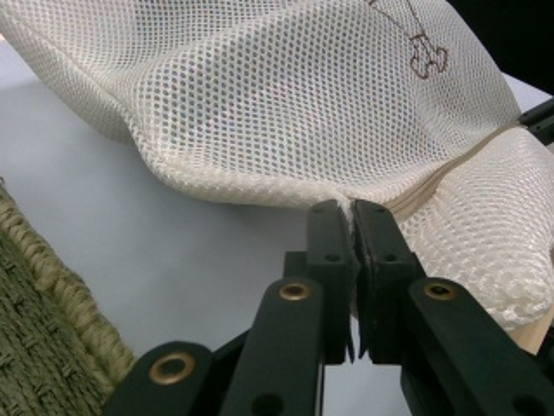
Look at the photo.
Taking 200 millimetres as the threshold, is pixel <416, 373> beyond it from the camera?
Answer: Nope
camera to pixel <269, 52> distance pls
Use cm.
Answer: I'd say 19.1 centimetres.
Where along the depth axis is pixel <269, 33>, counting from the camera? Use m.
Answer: 0.191 metres.
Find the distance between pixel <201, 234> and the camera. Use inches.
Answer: Roughly 10.1 inches.
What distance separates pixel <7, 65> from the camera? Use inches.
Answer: It's 13.9 inches away.
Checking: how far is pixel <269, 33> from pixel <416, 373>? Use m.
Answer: About 0.173 metres, straight-line.
